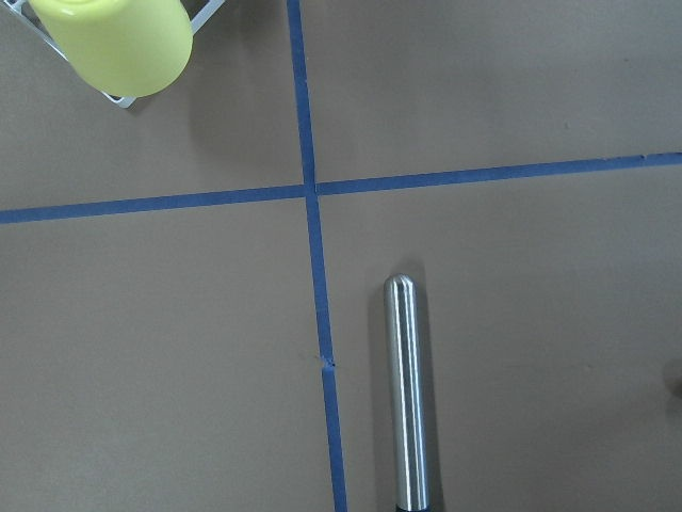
(1) I need the actual distance from the surface at (18, 427) to the surface at (635, 118), not the on-screen one.
1: 1062 mm
2: 538 mm
3: 2098 mm
4: 4146 mm
Solution: 2
(2) For this image, determine the depth of the surface at (678, 492).
1: 193 mm
2: 94 mm
3: 397 mm
Solution: 3
(3) Could you estimate how far the surface at (297, 283) is from the camera?
1: 674 mm
2: 384 mm
Solution: 2
(4) From the camera, how far is the surface at (299, 96)?
1: 764 mm
2: 382 mm
Solution: 2
(5) Distance of the surface at (82, 82) from the lens?
1: 679 mm
2: 376 mm
Solution: 2
(6) In this picture, how far from the camera is the surface at (652, 384)?
1: 837 mm
2: 395 mm
3: 575 mm
Solution: 2
(7) please estimate depth for the surface at (18, 427)
1: 2042 mm
2: 663 mm
3: 378 mm
4: 1163 mm
Solution: 3
(8) What distance is the surface at (635, 118) from the camera at?
1: 269 mm
2: 392 mm
3: 185 mm
Solution: 2
